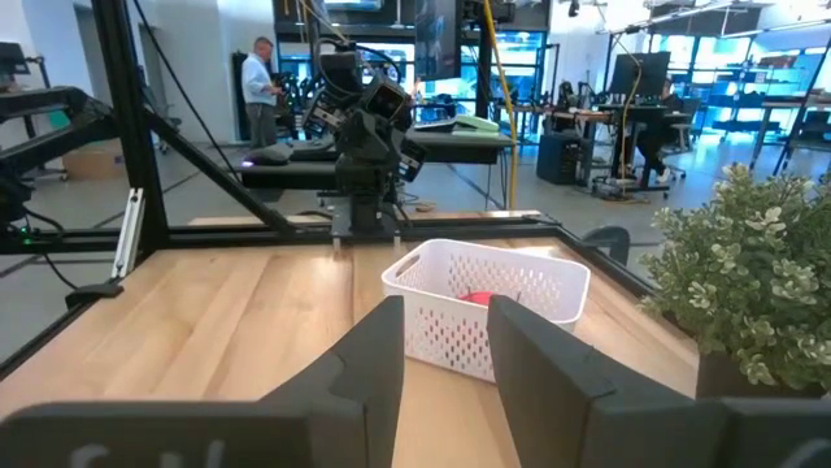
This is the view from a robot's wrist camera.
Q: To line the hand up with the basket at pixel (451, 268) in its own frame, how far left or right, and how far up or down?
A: 3.9cm to the right; 17.0cm down.
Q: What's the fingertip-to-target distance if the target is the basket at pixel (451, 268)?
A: 42.9cm.
